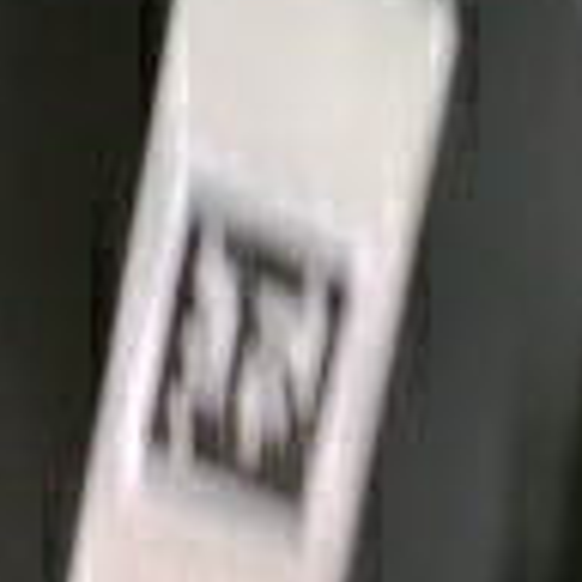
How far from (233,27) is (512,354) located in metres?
0.06

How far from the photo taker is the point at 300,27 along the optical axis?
105mm

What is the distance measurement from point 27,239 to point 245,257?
0.140ft

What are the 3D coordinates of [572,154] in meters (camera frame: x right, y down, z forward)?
(0.043, -0.012, 0.142)

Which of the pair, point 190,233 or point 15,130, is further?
point 15,130

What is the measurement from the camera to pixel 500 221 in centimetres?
14.3

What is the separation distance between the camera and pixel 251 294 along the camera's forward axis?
0.11 meters

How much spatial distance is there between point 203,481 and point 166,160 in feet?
0.07

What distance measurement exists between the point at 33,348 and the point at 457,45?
0.07 metres

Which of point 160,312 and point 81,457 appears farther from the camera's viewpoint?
point 81,457

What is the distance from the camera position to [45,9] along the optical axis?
13.2 cm

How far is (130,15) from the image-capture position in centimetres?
13.3

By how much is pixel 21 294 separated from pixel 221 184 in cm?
4.4

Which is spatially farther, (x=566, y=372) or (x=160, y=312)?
(x=566, y=372)

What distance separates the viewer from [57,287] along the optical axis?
0.457 ft

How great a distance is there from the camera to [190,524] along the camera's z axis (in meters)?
0.12

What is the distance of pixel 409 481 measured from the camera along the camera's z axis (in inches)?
5.88

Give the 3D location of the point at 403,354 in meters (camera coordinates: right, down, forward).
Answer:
(0.017, 0.005, 0.145)

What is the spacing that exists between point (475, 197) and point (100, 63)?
56 mm

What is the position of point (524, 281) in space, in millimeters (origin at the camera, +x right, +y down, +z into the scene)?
(36, -1, 145)

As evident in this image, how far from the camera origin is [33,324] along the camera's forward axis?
14.0 centimetres
